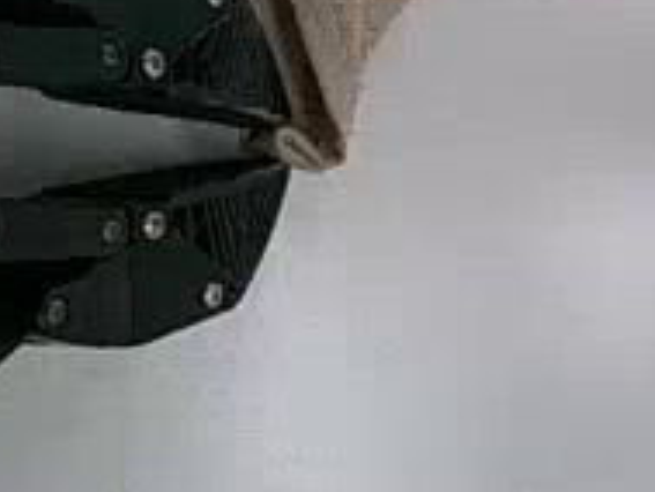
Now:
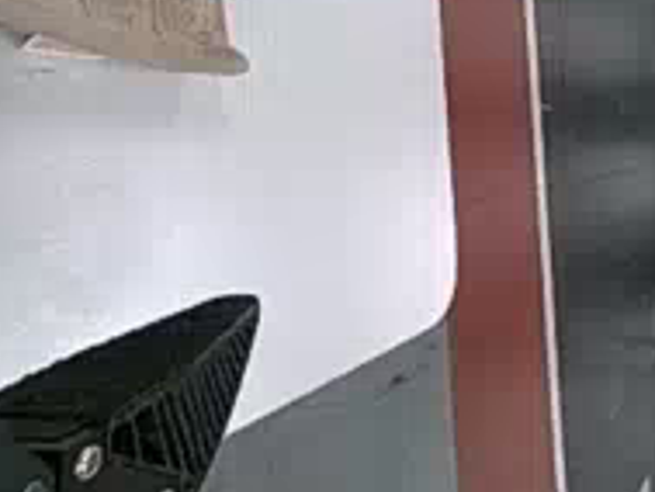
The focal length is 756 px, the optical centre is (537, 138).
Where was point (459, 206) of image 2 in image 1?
hidden
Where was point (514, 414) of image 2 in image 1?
out of view
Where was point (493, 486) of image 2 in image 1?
out of view
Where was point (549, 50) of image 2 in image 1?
out of view
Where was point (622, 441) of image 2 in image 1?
out of view
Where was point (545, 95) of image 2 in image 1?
out of view
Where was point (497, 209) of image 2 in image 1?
out of view
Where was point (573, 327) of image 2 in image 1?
out of view
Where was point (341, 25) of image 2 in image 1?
out of view
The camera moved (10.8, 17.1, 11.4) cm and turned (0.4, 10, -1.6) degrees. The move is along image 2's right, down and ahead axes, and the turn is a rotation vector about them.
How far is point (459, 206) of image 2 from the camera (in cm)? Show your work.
In image 1: hidden, so can't triangulate
Estimated depth ≈ 239.1 cm
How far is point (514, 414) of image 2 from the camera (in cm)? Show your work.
In image 1: out of view, so can't triangulate
Estimated depth ≈ 271.4 cm
